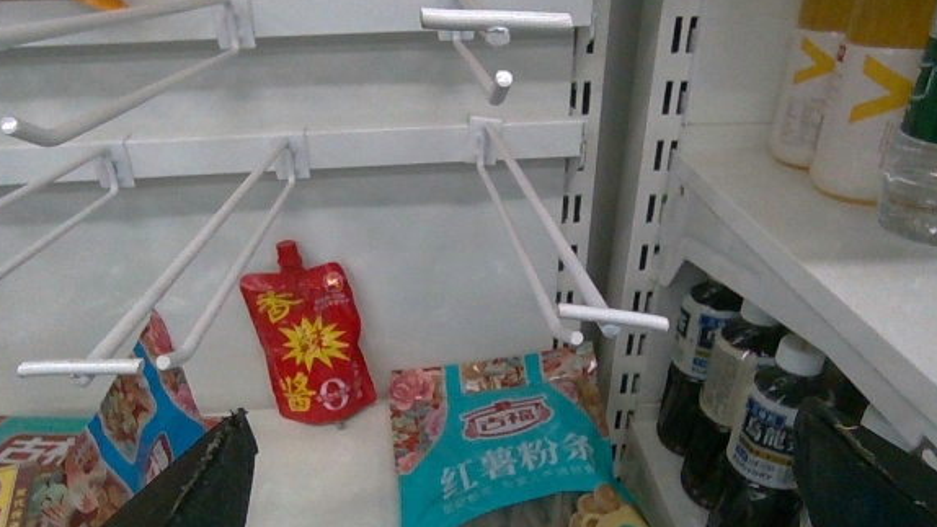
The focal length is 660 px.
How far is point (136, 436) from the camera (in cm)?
32.8
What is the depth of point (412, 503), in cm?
51.5
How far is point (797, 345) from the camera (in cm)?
45.4
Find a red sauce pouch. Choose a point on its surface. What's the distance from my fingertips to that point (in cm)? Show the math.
Where the fingertips would meet: pixel (518, 446), depth: about 10.0 cm
Red sauce pouch: pixel (306, 318), depth: about 58.2 cm
Ahead = object depth - fingertip depth = 58.2 - 10.0 = 48.2 cm
Right of the fingertips: about -14.5 cm
Down from the fingertips: about -0.4 cm
Distance = sqrt(ahead^2 + right^2 + down^2) = sqrt(48.2^2 + (-14.5)^2 + (-0.4)^2) = 50.3 cm
